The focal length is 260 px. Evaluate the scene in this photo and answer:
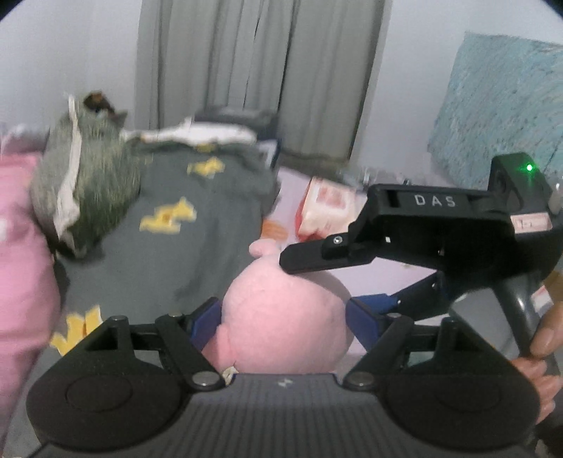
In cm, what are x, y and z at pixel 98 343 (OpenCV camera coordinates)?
(-6.5, 3.7, 7.0)

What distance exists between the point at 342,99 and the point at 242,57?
984 millimetres

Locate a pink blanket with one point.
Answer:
[21,247]

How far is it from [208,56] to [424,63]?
189.3 cm

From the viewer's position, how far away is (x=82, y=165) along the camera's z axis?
32.1cm

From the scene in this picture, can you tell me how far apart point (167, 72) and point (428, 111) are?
246.5 centimetres

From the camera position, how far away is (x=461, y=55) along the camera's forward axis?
49.41 inches

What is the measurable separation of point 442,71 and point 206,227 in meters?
2.12

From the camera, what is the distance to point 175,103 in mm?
2278

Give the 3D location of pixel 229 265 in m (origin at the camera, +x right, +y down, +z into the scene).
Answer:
(-0.071, 0.036, 0.336)

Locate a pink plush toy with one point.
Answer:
(282, 328)

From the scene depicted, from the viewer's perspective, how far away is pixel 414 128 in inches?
70.71

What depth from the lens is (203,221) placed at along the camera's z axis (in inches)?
13.54

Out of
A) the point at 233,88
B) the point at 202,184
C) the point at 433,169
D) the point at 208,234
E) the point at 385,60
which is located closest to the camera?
the point at 208,234

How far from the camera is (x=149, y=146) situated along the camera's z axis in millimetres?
642

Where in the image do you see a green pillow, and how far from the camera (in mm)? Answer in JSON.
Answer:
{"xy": [88, 197], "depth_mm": 297}

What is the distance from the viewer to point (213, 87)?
2.15m

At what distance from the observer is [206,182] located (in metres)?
0.42

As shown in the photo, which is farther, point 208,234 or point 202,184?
point 202,184

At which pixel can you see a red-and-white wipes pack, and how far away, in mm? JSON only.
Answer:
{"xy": [324, 208], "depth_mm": 475}

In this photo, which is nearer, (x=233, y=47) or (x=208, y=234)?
(x=208, y=234)
